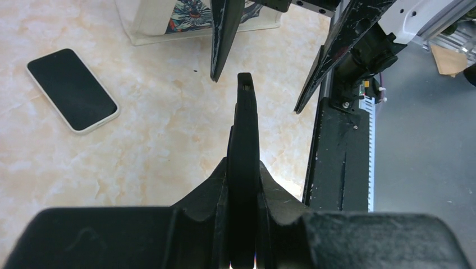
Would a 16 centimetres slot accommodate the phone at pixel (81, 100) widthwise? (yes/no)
Yes.

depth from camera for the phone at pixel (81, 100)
About 373 millimetres.

